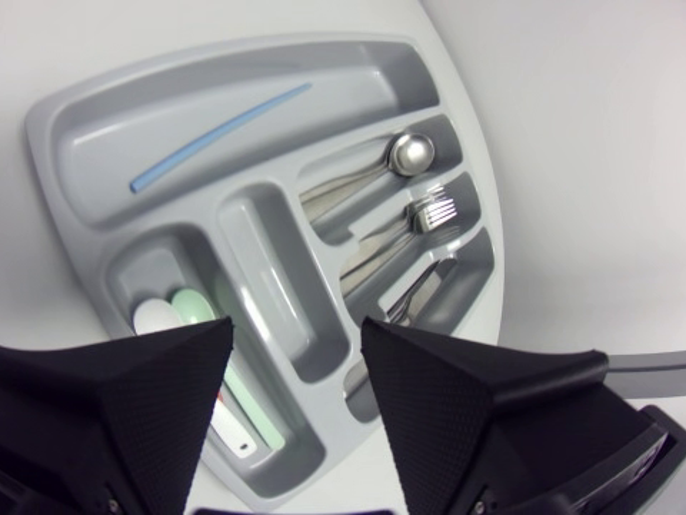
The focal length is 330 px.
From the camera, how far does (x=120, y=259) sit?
5.51 inches

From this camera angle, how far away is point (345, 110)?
11.14 inches

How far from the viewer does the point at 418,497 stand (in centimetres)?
7.6

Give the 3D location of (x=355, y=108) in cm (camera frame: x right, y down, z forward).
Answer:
(1.5, -14.4, 29.3)

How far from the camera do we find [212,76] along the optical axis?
0.567ft

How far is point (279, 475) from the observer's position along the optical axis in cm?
18.8

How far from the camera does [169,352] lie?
67 millimetres

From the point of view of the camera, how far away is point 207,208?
151mm

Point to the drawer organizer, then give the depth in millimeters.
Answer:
[73, 120], 117 millimeters

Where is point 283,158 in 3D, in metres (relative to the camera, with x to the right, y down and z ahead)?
(-0.033, -0.057, 0.178)

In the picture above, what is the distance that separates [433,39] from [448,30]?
0.069m

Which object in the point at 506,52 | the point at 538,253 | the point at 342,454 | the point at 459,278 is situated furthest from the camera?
the point at 538,253

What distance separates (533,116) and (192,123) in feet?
1.868

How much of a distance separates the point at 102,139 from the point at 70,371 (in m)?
0.163

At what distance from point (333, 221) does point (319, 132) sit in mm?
78

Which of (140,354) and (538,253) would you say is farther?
(538,253)

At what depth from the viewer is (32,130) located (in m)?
0.092

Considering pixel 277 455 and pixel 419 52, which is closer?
pixel 277 455
